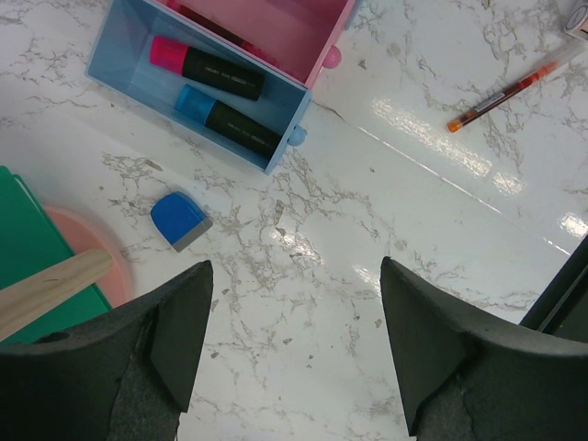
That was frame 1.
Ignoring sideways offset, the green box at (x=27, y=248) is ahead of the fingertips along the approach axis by 0.12 meters.
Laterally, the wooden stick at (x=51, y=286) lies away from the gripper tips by 0.19 meters to the left.
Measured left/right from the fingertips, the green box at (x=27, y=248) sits 0.27 meters to the left.
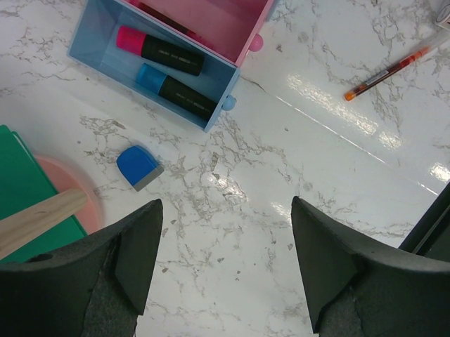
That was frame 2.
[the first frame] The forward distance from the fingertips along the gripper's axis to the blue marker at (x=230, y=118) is 0.21 meters.
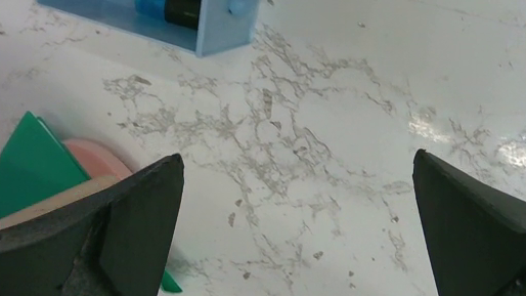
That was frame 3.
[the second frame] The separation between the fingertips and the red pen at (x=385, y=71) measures 0.31 meters.
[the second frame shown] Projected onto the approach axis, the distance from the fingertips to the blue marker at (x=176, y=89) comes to 0.21 meters.
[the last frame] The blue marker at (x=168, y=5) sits 0.25 meters from the gripper's fingertips.
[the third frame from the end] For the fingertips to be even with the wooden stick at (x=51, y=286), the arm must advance 0.06 meters.
